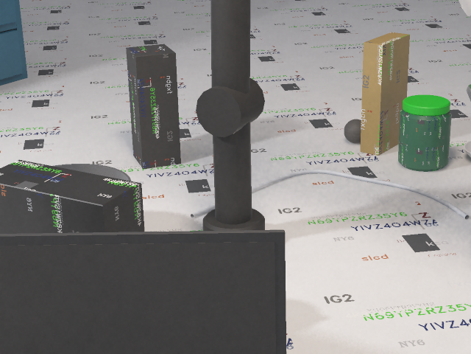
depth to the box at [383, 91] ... 1.45 m
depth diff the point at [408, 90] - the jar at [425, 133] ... 0.48 m
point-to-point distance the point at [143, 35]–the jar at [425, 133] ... 1.25 m
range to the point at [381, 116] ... 1.47 m
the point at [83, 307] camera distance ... 0.75 m
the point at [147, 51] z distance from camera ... 1.42 m
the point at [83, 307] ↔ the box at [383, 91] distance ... 0.84 m
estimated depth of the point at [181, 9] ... 2.81 m
